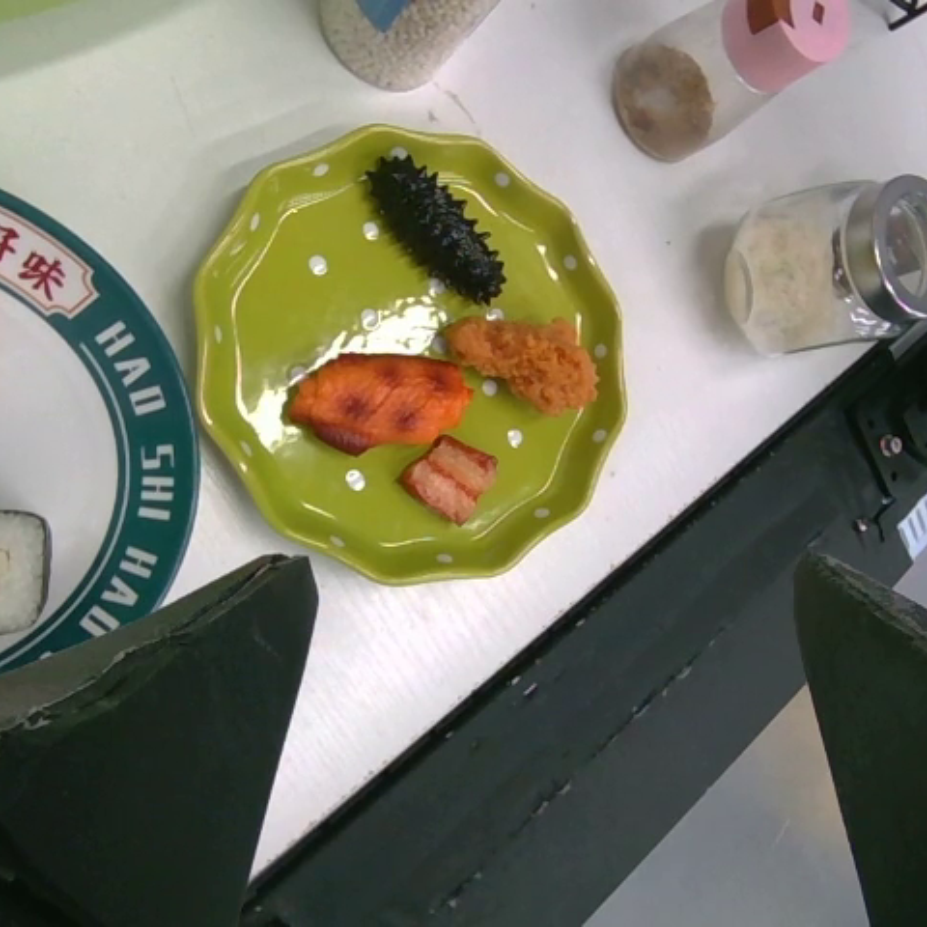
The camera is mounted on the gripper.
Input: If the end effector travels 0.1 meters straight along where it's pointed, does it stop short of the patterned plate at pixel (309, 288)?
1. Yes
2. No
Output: 1
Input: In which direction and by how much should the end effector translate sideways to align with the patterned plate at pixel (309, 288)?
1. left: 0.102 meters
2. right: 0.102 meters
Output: 1
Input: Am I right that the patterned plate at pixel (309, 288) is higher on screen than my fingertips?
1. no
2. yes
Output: 2
